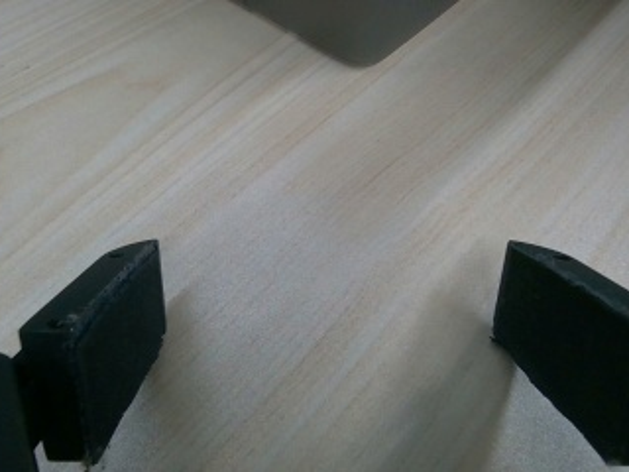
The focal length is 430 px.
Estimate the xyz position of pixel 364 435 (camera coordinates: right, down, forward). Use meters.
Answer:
(0.011, 0.043, 0.092)

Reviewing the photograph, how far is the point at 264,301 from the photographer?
10.5 centimetres

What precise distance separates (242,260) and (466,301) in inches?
2.26

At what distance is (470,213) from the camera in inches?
4.74

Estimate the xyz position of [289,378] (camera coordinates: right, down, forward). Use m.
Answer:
(-0.006, 0.033, 0.097)

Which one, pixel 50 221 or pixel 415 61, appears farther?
pixel 415 61

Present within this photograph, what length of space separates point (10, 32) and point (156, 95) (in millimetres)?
67

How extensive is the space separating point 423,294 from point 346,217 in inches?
1.12

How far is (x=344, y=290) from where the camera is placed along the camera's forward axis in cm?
10.8

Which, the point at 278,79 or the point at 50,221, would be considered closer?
the point at 50,221

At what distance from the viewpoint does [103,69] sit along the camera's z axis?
141mm

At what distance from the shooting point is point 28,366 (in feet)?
0.191

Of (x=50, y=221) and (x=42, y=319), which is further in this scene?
(x=50, y=221)

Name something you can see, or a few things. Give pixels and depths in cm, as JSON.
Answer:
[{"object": "tray", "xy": [358, 34], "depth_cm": 15.0}]

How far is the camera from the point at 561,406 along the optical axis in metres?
0.071

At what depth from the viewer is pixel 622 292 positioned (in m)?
0.064

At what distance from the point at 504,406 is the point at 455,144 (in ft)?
0.245

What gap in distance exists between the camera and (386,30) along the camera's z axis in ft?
0.490
